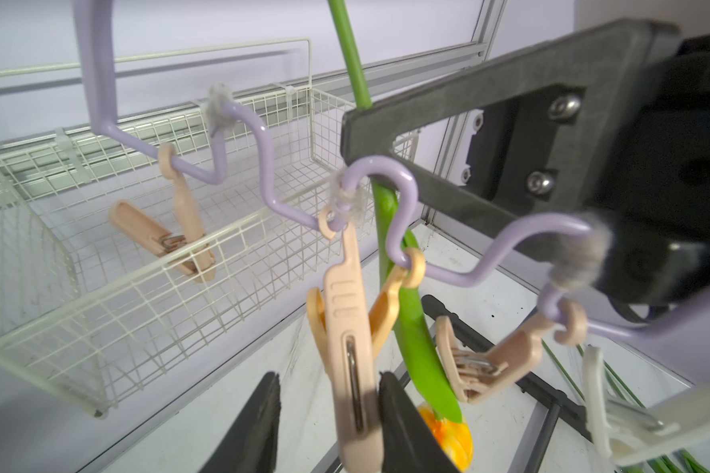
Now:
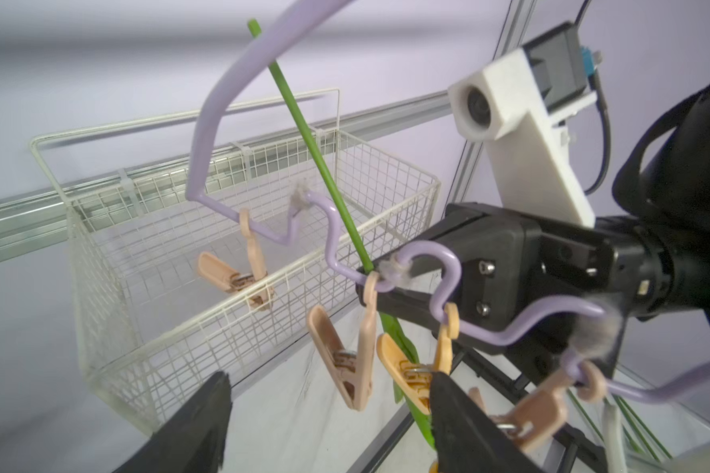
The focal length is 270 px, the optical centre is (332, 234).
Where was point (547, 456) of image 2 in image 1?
[531, 417]
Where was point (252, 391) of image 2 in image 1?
[234, 373]
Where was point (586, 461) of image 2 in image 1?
[567, 421]
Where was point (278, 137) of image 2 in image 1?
[244, 95]
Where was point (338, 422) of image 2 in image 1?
[324, 397]
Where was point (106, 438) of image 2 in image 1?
[81, 426]
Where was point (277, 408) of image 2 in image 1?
hidden
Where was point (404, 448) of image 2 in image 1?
hidden
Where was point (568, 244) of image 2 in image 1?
moved
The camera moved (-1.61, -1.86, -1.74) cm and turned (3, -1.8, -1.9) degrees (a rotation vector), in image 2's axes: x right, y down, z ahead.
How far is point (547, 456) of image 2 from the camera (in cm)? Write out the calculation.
Same point in image 1: (531, 417)
Lens distortion: small, but non-square pixels can throw off triangulation
Depth ~ 42.0 cm
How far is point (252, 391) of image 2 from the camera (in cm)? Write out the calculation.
Same point in image 1: (234, 373)
Lens distortion: small, but non-square pixels can throw off triangulation
Depth ~ 47.7 cm
